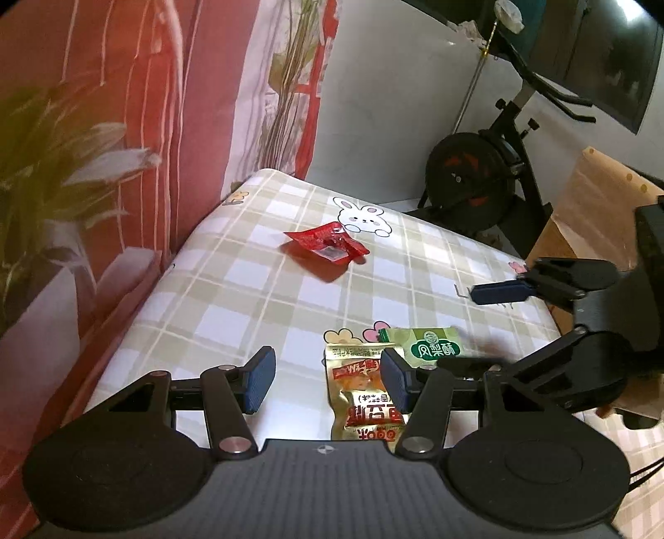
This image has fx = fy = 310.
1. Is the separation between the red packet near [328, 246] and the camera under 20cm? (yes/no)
no
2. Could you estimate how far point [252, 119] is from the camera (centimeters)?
38cm
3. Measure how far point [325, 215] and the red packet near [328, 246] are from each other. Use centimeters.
8cm
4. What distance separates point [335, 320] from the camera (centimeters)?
25cm
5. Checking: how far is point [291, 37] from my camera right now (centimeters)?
36cm
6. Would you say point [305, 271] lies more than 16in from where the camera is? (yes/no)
no
